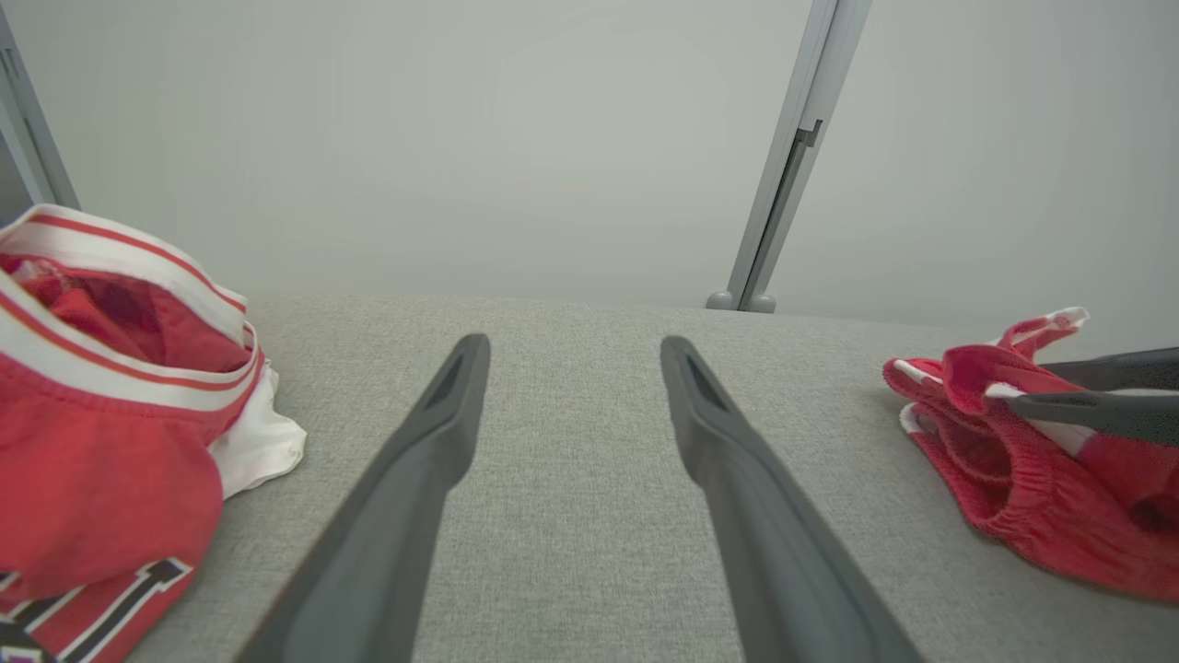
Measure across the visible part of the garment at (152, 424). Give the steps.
Real span ≈ 14.0 cm
Edge pixels: (152, 238), (152, 621)
Span in the image = 621 - 238 = 383 px
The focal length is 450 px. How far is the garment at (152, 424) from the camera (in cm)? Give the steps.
Depth = focal length · real span / span in the image = 450 · 14.0 / 383 = 16.4 cm
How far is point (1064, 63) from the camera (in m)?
0.54
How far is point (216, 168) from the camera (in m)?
0.59
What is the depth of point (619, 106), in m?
0.56
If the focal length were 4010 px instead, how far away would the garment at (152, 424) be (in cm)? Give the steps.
Depth = focal length · real span / span in the image = 4010 · 14.0 / 383 = 146.6 cm
